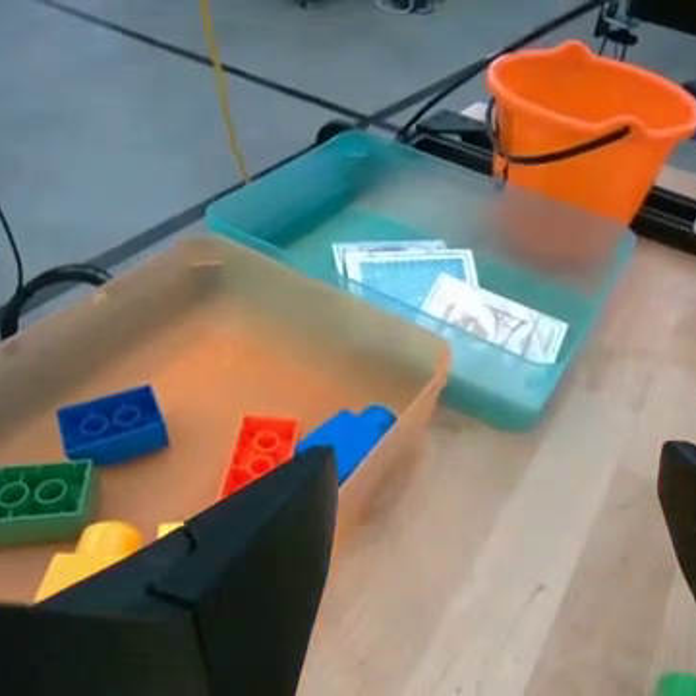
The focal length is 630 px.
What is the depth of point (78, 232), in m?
1.865
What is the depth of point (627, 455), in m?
0.383
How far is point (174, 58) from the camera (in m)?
2.967
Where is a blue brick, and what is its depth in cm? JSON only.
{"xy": [111, 426], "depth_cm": 32.7}
